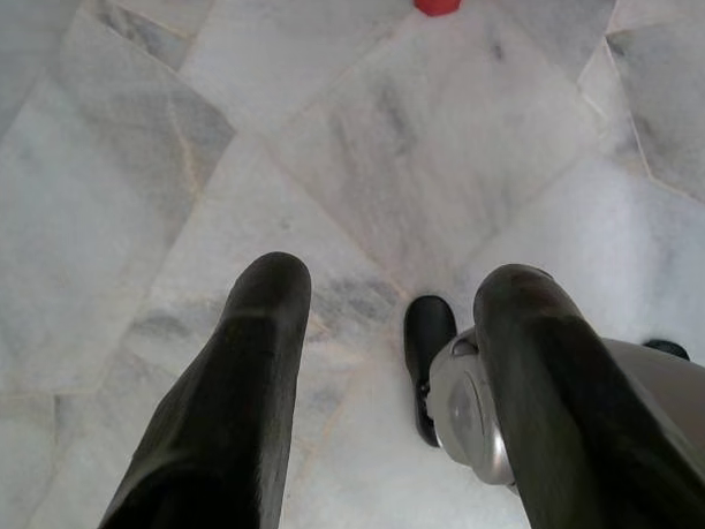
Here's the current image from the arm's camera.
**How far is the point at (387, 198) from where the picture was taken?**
25.3 in

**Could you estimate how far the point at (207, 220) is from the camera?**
26.1 in

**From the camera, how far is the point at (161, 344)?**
25.8 in

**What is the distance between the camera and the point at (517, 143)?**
25.1 in

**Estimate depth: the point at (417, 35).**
26.0 in

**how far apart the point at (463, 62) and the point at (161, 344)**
22.7 in

